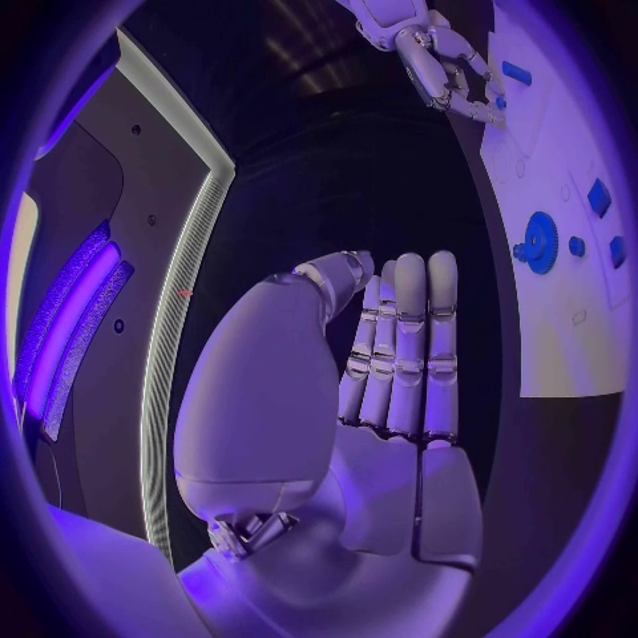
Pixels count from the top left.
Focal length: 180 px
The distance from the camera to the spot at (394, 165) comes out to 2.7 ft.
The spot at (354, 172) sits 3.0 ft from the camera.
The distance from the spot at (238, 149) to the spot at (214, 279) is 4.4 ft.
Seen from the camera, the spot at (238, 149) lies at a depth of 5.2 ft.
The spot at (194, 293) sits 4.6 ft from the camera.
The spot at (192, 281) lies at roughly 4.7 ft from the camera.
